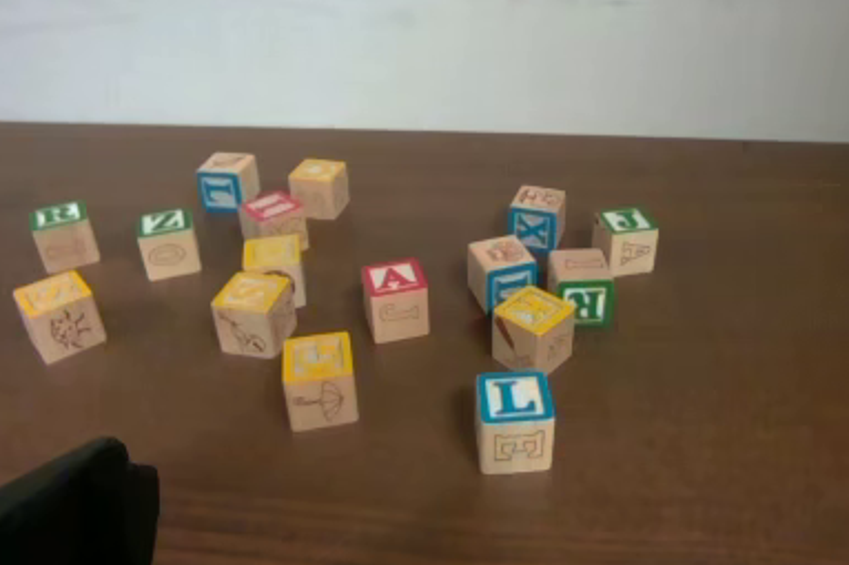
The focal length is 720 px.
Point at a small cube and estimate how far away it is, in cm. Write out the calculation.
Position in the image: (58, 309)
Opposite edges: (46, 280), (75, 354)
Size in pixels = √((75 - 46)² + (354 - 280)²) = 79 px
Real size ≈ 4.1 cm
Depth = focal length × real size / size in pixels = 720 × 4.1 / 79 = 37.4 cm
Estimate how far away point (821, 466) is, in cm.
31.1
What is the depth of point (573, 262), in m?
0.392
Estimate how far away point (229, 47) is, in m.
0.601
